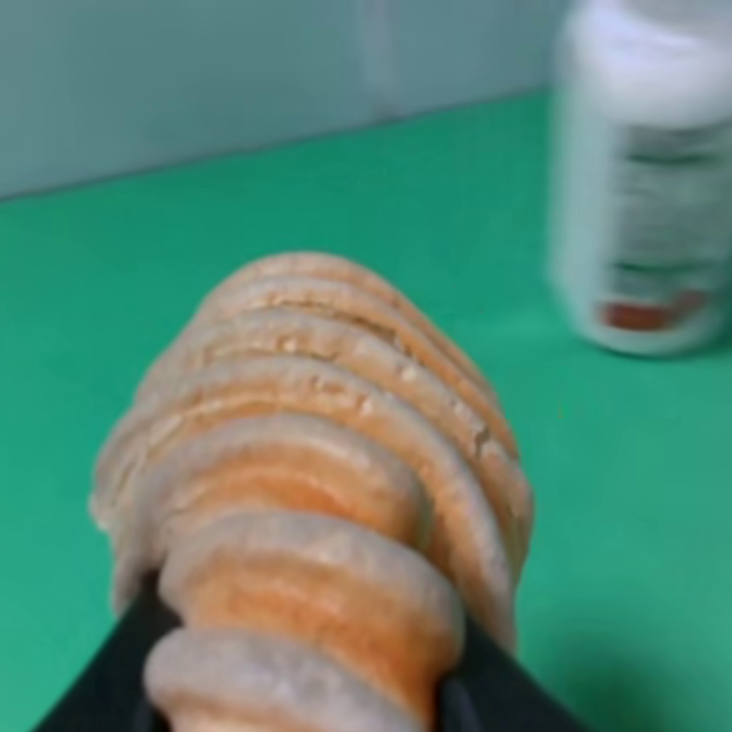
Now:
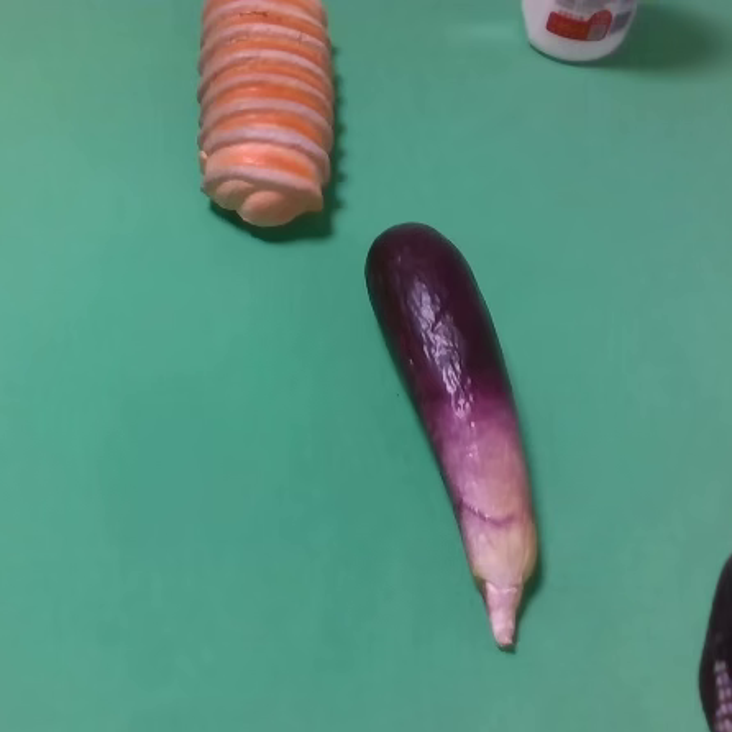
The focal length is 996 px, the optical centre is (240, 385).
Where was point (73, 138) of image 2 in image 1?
out of view
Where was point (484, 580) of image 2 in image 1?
out of view
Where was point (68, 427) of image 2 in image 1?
out of view
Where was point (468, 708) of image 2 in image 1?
out of view
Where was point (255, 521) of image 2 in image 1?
out of view
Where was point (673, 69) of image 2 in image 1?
out of view
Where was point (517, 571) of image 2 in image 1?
out of view
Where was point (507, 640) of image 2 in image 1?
out of view
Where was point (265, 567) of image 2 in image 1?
out of view
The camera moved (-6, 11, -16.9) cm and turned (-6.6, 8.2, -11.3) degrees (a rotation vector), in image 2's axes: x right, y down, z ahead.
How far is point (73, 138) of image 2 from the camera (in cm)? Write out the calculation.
In image 1: out of view, so can't triangulate
Depth ≈ 43.5 cm
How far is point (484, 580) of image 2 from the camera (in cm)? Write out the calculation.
In image 1: out of view, so can't triangulate
Depth ≈ 31.0 cm
